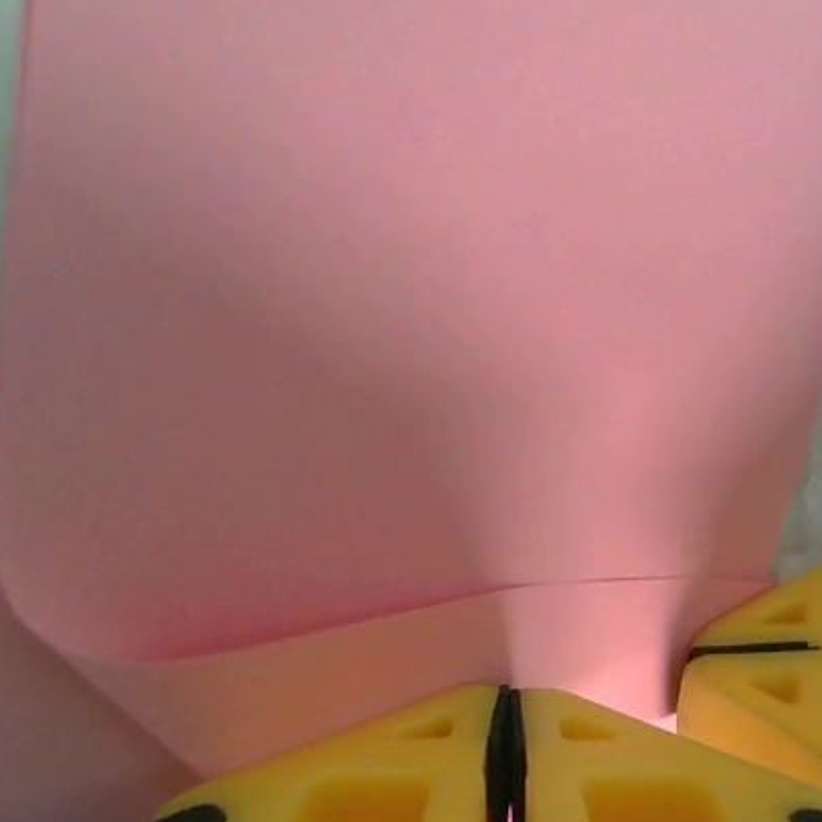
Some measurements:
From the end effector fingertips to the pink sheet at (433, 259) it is 5.4 centimetres.
